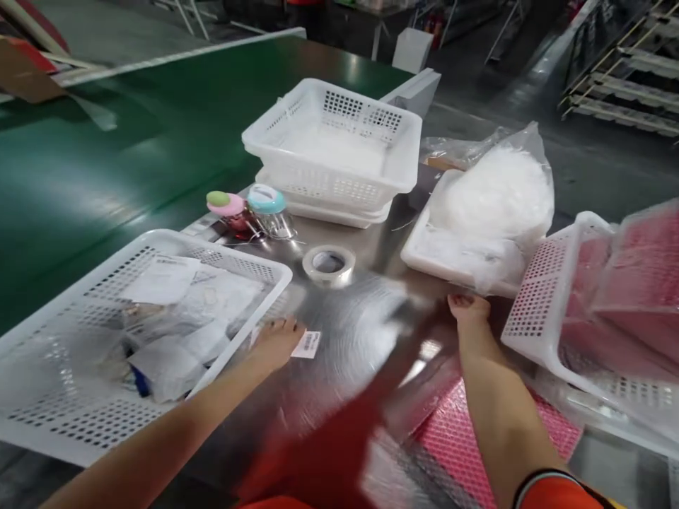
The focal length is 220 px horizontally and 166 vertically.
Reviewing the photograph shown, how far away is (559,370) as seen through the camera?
0.230 meters

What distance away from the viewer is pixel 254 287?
22.65 inches

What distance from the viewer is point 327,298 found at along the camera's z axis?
574 millimetres

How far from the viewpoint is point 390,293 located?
22.13 inches

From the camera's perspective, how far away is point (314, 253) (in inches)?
22.24

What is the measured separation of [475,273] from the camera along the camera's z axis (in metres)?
0.407

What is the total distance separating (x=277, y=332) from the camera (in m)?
0.437

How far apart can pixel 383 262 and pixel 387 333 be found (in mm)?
310

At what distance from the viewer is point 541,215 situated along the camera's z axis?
0.411 m

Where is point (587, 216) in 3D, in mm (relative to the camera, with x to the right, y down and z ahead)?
(453, -95, 343)

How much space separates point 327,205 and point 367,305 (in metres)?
0.334

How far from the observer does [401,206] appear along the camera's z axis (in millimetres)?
767

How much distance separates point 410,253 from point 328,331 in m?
0.301

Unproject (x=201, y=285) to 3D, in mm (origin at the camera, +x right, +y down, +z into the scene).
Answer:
(-305, 93, 565)

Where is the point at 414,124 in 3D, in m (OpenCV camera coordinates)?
(0.193, -0.445, 0.558)
